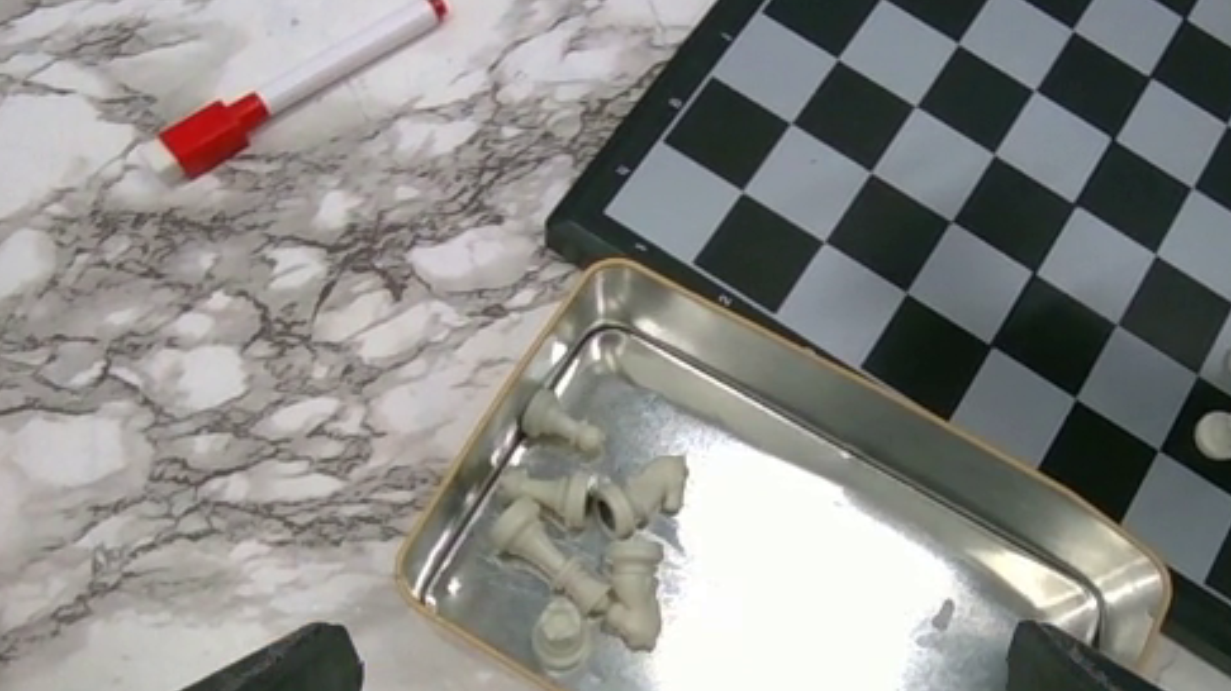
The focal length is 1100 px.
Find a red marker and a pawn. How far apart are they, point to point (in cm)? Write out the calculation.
Red marker: pixel (211, 135), depth ≈ 34.7 cm
Pawn: pixel (1224, 431), depth ≈ 35.2 cm
Offset in the image plane ≈ 33.8 cm
Depth offset = 35.2 - 34.7 = 0.5 cm
Total distance = sqrt(offset in the image plane^2 + depth offset^2) = sqrt(33.8^2 + 0.5^2) = 33.8 cm
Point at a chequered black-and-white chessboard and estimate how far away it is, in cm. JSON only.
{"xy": [933, 153], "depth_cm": 37.2}
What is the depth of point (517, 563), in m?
0.327
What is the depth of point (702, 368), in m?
0.347
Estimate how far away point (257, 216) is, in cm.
35.5
